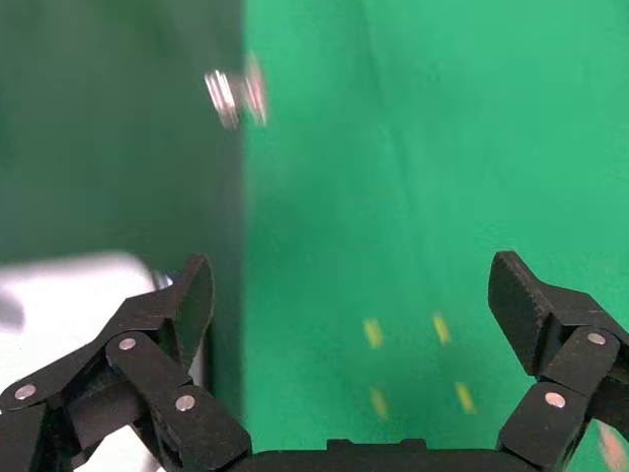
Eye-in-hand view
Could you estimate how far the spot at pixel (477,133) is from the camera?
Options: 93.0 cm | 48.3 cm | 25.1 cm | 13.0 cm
48.3 cm
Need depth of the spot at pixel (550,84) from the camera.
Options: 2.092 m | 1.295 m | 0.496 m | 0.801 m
0.496 m
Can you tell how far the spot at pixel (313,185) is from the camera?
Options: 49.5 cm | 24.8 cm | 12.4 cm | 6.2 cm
49.5 cm
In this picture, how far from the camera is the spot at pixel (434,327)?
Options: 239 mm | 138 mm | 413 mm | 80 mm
413 mm
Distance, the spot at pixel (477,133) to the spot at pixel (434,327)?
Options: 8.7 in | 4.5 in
8.7 in
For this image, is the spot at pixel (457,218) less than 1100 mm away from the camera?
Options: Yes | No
Yes
